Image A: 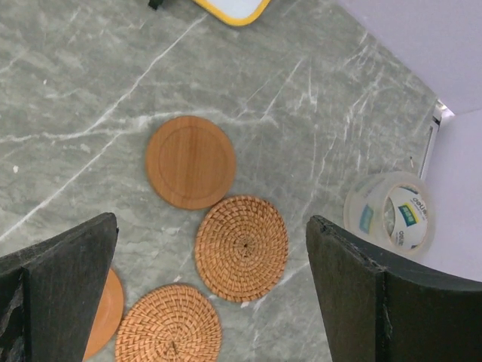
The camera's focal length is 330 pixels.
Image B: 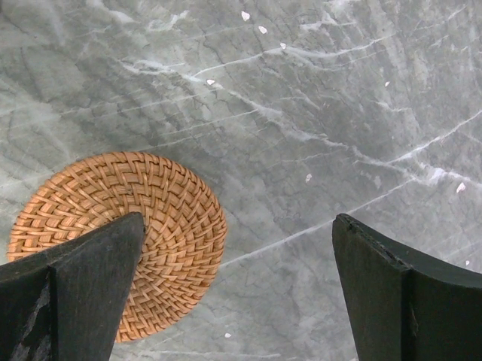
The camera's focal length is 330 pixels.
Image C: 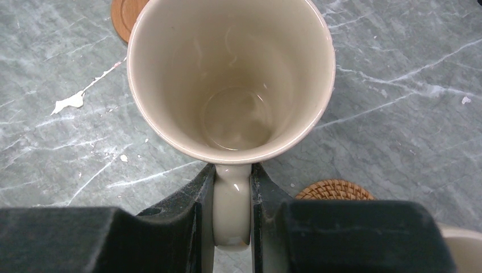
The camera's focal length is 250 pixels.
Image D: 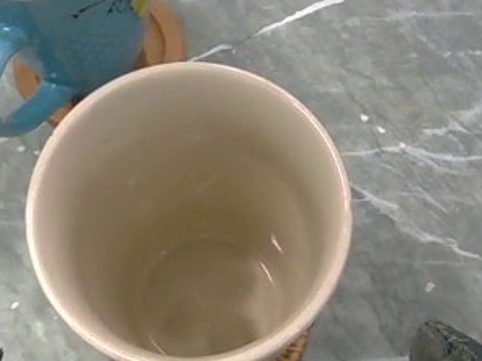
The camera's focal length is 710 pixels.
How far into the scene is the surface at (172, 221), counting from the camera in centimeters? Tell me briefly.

Close to 29.9 cm.

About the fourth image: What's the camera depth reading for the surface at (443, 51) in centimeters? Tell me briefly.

38.8 cm.

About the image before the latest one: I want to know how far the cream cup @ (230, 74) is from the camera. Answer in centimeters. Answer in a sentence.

The cream cup @ (230, 74) sits about 19.4 cm away.

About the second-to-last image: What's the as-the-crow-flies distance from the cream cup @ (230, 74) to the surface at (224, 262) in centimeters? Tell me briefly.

Approximately 14.6 cm.

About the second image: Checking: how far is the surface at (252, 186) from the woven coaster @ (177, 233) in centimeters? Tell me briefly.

About 4.7 cm apart.

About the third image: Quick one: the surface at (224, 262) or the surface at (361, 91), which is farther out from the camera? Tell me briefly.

Farther: the surface at (361, 91)

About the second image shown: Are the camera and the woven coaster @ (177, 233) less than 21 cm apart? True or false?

True.

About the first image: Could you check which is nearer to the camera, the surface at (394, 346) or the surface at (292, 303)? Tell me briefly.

the surface at (394, 346)

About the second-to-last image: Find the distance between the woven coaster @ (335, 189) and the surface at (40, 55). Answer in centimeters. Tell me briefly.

Somewhere around 33.7 cm.

